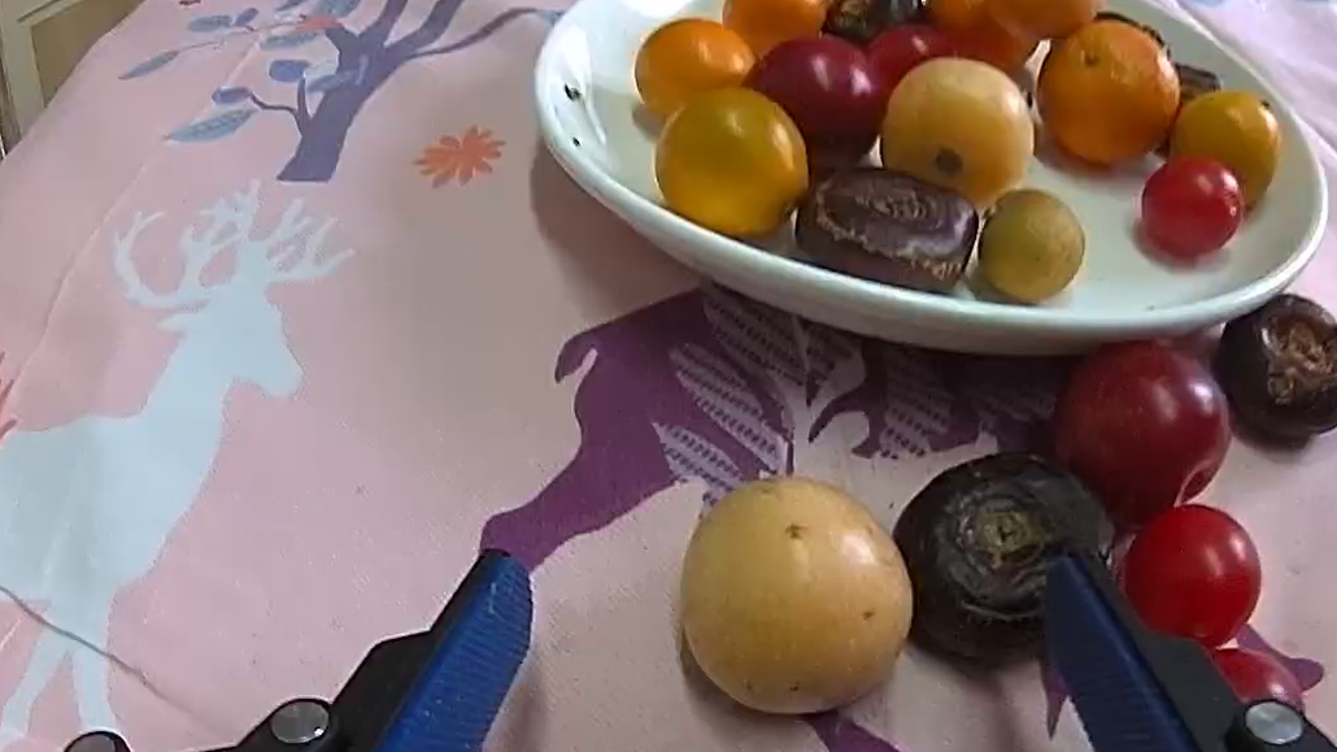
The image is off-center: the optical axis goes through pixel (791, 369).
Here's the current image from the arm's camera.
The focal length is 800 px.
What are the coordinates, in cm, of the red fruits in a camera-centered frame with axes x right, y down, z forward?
(7.0, 1.1, 14.6)
